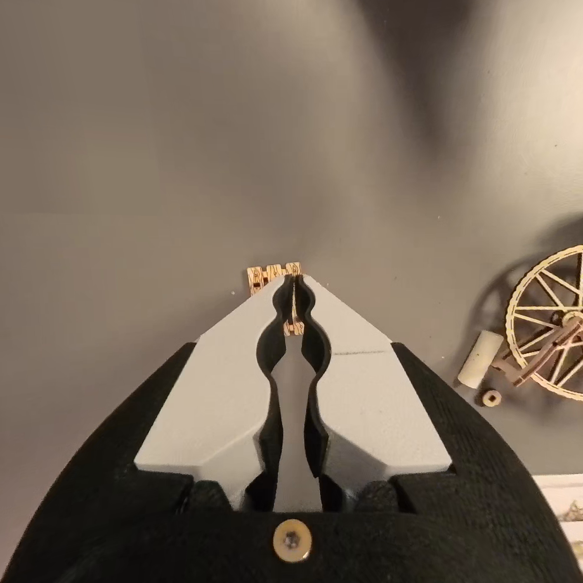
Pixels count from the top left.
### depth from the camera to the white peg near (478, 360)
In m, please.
0.153 m

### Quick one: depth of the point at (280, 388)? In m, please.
0.168 m

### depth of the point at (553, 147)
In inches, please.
5.6 in

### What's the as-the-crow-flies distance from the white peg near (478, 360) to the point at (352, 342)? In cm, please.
9.2 cm

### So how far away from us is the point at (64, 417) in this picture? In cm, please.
17.7 cm

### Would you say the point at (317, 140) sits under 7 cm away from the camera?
no

